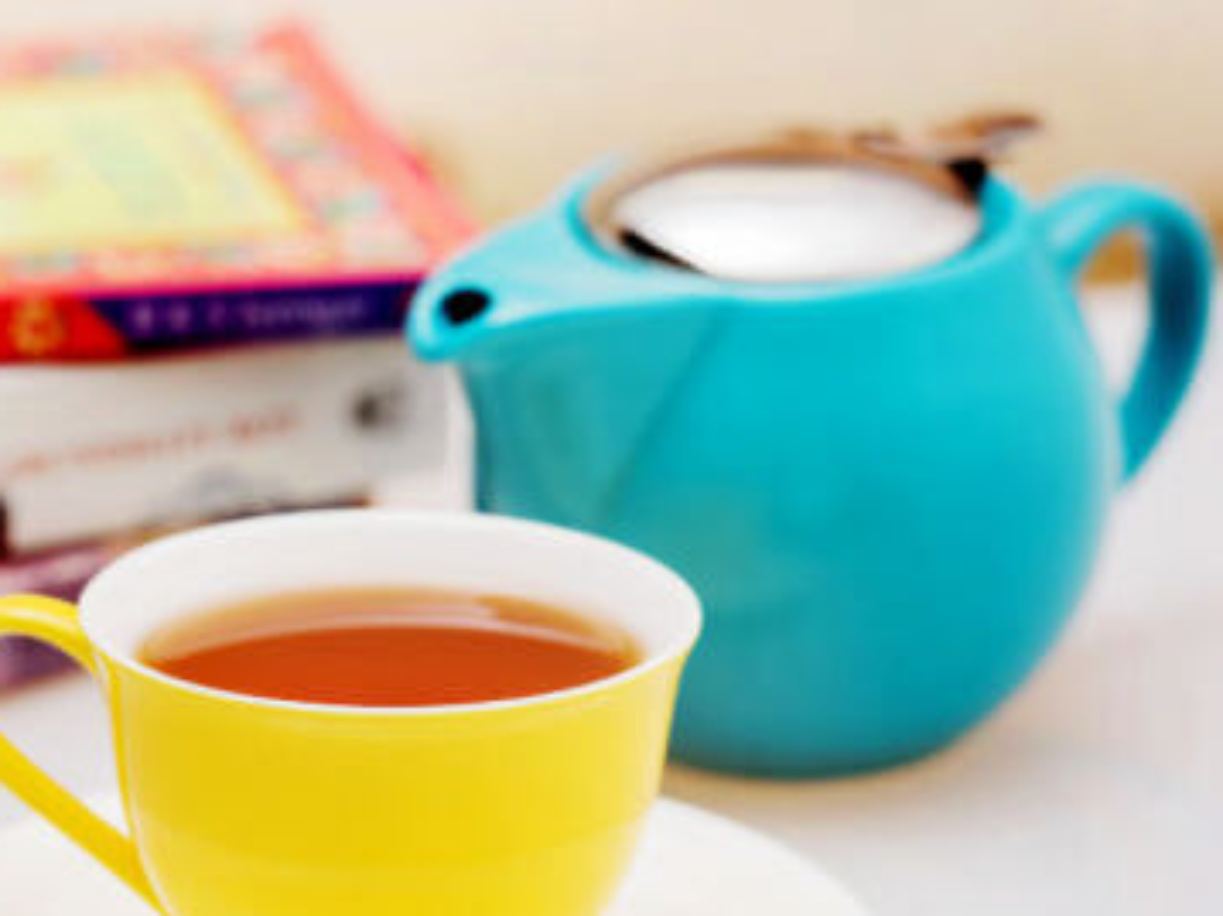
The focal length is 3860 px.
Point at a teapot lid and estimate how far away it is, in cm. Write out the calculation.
Position in the image: (807, 203)
Opposite edges: (592, 230), (1036, 124)
Size in pixels = sqrt((1036 - 592)^2 + (230 - 124)^2) = 456 px
Physical size ≈ 8.9 cm
Depth = focal length * physical size / size in pixels = 3860 * 8.9 / 456 = 75.3 cm
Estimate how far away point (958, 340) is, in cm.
73.8
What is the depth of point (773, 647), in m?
0.743
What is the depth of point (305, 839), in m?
0.605
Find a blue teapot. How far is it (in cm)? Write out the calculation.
Position in the image: (825, 446)
Opposite edges: (415, 343), (1132, 473)
Size in pixels = sqrt((1132 - 415)^2 + (473 - 343)^2) = 729 px
Physical size ≈ 14.0 cm
Depth = focal length * physical size / size in pixels = 3860 * 14.0 / 729 = 74.1 cm
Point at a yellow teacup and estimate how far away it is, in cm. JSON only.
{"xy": [360, 794], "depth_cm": 59.9}
